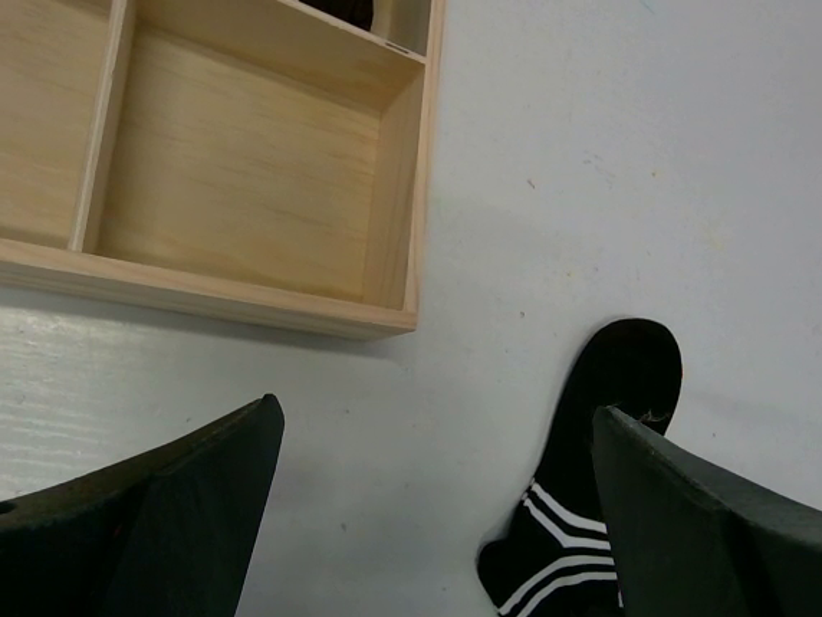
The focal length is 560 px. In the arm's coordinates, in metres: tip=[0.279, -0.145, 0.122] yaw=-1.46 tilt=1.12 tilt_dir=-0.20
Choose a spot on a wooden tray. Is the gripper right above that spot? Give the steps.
Wooden tray: at (211, 157)
Where the gripper would land: (306, 420)
Gap right in the image ≈ -0.048 m
Gap up in the image ≈ 0.106 m
Image right, in the arm's axes = (cos(yaw), sin(yaw)) = (cos(-1.46), sin(-1.46)) = (0.111, -0.994)
Image up, in the arm's axes = (-sin(yaw), cos(yaw)) = (0.994, 0.111)
Move = gap right × image right + gap up × image up = -0.048 × (0.111, -0.994) + 0.106 × (0.994, 0.111) = (0.100, 0.059) m
New position = tip + move = (0.279, -0.145) + (0.100, 0.059) = (0.379, -0.086) m
Distance to move = √(0.100² + 0.059²) = 0.116 m
Lined up (within 0.02 m)? 0.116 ≥ 0.02, so no
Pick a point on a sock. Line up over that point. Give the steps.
Sock: at (551, 567)
Where the gripper would land: (306, 420)
Gap right in the image ≈ 0.135 m
Gap up in the image ≈ -0.074 m
Image right, in the arm's axes = (cos(yaw), sin(yaw)) = (cos(-1.46), sin(-1.46)) = (0.111, -0.994)
Image up, in the arm's axes = (-sin(yaw), cos(yaw)) = (0.994, 0.111)
Move = gap right × image right + gap up × image up = 0.135 × (0.111, -0.994) + (-0.074) × (0.994, 0.111) = (-0.059, -0.142) m
New position = tip + move = (0.279, -0.145) + (-0.059, -0.142) = (0.220, -0.287) m
Distance to move = √((-0.059)² + (-0.142)²) = 0.154 m
Lined up before moving (within 0.02 m)? 0.154 ≥ 0.02, so no
